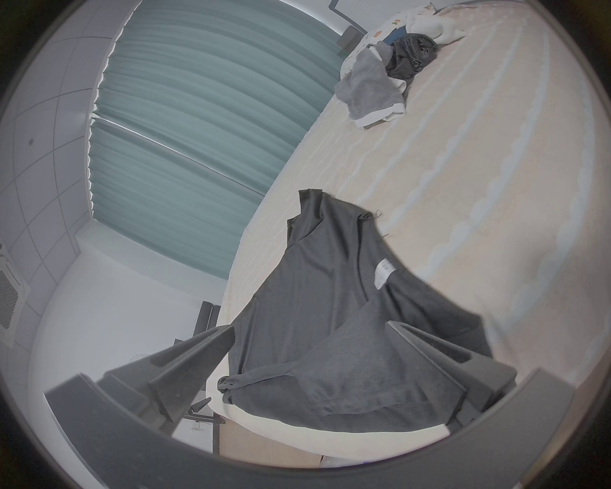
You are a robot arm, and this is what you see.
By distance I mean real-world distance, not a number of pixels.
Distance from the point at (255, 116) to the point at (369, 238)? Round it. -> 160 cm.
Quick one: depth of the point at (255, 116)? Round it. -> 121 cm.
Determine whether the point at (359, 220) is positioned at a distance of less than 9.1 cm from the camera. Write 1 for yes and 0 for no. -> 0
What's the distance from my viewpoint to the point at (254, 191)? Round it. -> 169 cm.
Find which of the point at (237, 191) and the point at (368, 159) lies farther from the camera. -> The point at (237, 191).
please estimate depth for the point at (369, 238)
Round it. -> 20 cm.
